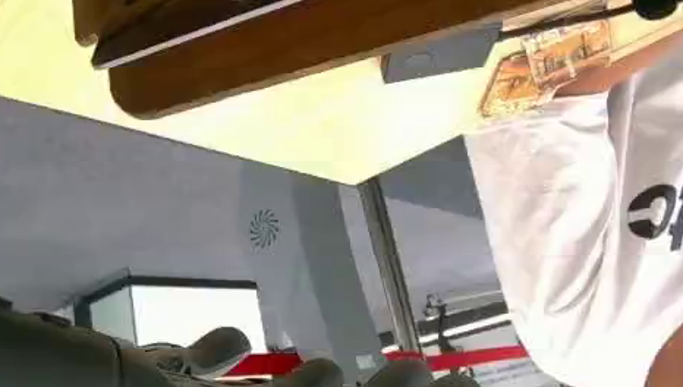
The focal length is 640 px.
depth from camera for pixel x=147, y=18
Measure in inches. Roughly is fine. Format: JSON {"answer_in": 4}
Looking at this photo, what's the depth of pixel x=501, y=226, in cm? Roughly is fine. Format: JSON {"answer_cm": 72}
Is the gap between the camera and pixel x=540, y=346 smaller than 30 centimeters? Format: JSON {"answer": false}
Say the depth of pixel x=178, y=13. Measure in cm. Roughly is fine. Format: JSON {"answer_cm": 11}
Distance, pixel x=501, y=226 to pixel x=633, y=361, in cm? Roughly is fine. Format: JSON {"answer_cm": 21}
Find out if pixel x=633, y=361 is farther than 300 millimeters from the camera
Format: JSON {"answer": true}
